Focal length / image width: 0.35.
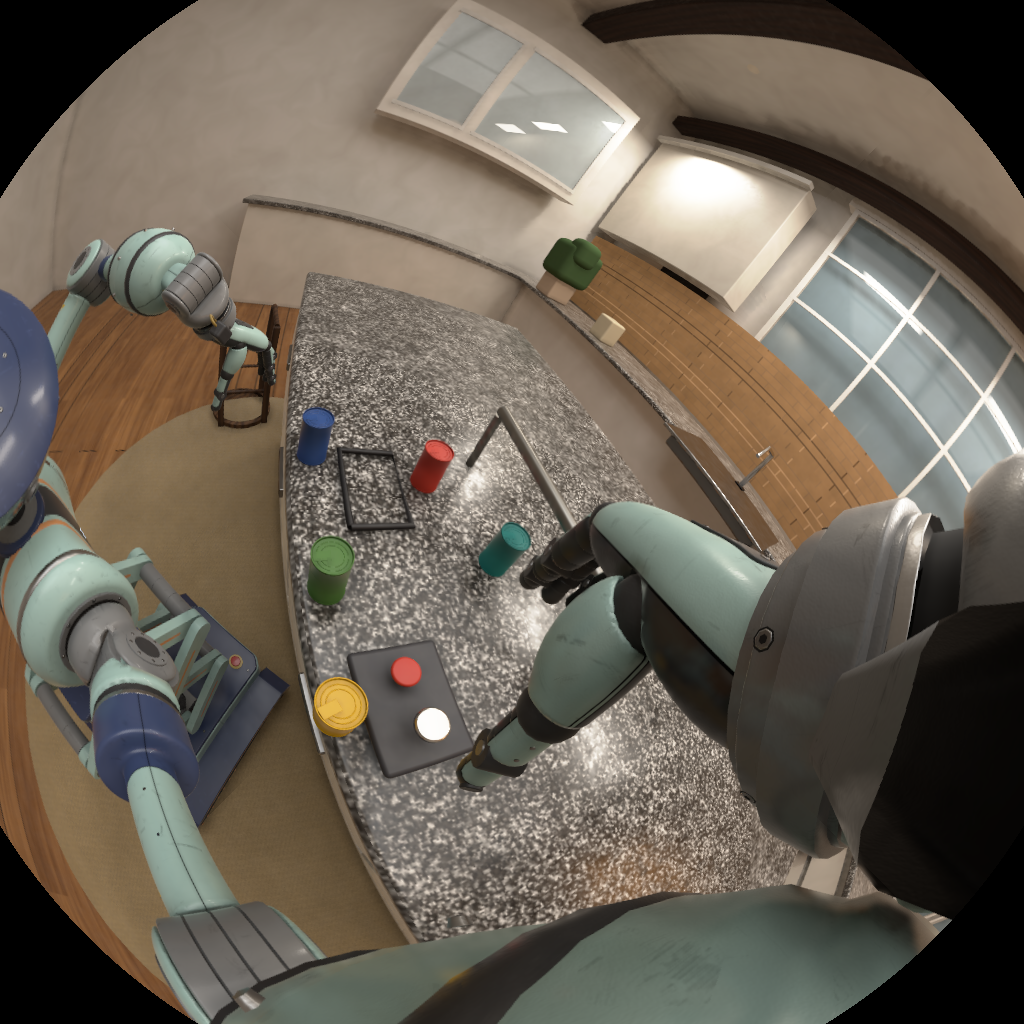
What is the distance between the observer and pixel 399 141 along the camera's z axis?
1.888 meters

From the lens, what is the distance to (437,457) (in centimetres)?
63.5

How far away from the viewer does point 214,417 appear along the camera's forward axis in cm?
147.4

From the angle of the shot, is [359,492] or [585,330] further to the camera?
[585,330]

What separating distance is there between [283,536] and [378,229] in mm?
3019

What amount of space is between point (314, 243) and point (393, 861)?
3621 mm

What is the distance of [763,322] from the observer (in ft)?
7.809

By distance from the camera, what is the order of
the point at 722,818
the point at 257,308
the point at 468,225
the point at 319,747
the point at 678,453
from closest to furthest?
1. the point at 319,747
2. the point at 722,818
3. the point at 678,453
4. the point at 257,308
5. the point at 468,225

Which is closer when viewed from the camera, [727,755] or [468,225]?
[727,755]

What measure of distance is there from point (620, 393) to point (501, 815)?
263.1 cm

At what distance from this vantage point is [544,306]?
3.114 meters

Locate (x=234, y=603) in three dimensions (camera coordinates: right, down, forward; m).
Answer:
(-1.059, 0.349, 1.068)

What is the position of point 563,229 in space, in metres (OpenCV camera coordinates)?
(0.593, -3.252, 3.254)

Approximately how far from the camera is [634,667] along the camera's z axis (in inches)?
3.19

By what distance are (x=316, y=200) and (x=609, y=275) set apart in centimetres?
307.1

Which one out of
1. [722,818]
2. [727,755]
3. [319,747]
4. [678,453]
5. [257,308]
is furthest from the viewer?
[257,308]

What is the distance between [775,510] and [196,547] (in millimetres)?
3406

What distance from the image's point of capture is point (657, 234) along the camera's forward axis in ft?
8.715

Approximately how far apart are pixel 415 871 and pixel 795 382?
310.5cm

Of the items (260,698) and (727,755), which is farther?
(260,698)

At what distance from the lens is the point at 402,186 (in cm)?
229.9

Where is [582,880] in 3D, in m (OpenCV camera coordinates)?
(0.104, 0.541, 0.326)

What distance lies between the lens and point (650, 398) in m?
2.181
